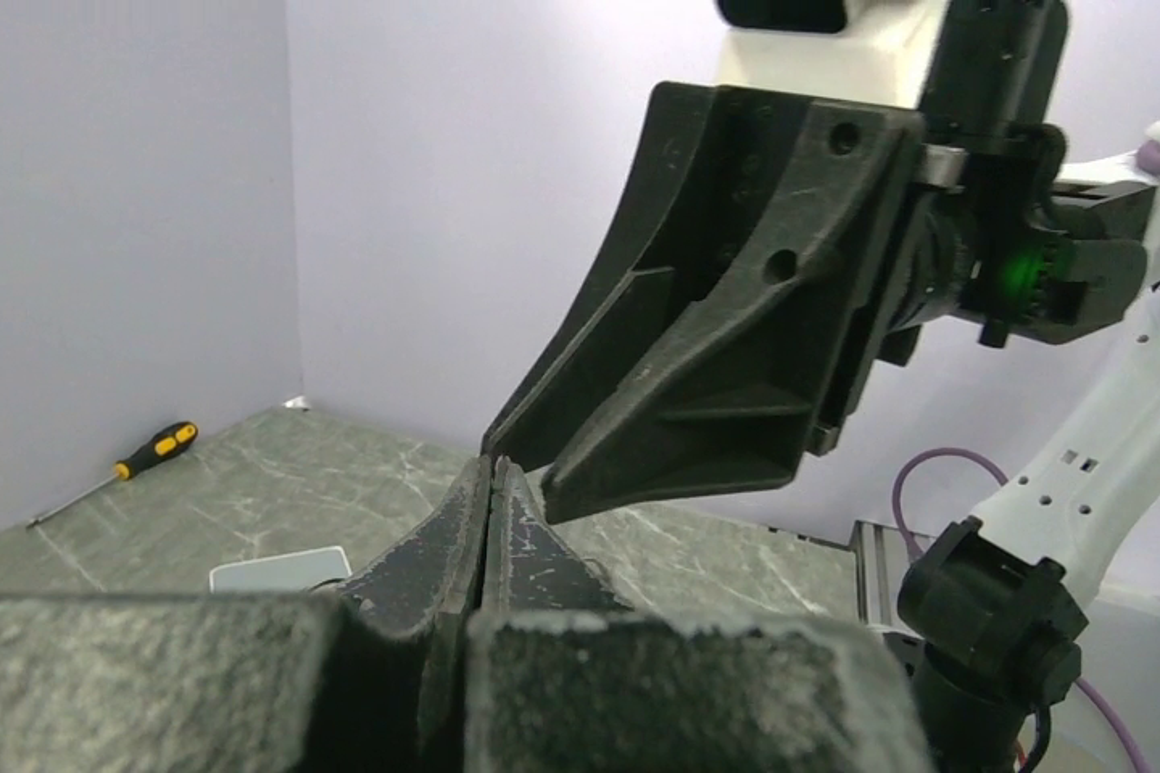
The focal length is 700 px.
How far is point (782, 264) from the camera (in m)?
0.166
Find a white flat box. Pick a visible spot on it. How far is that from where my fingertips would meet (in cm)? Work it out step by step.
Where the fingertips would meet: at (498, 472), depth ≈ 14.9 cm
White flat box: at (277, 570), depth ≈ 54.8 cm
Forward = object depth − fingertip depth = 54.8 − 14.9 = 39.9 cm
Right of the fingertips ≈ -19.0 cm
Down from the fingertips ≈ 12.5 cm
Total distance = √(forward² + right² + down²) = √(39.9² + (-19.0)² + 12.5²) = 45.9 cm
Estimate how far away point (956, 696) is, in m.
0.416
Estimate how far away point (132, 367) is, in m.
0.700
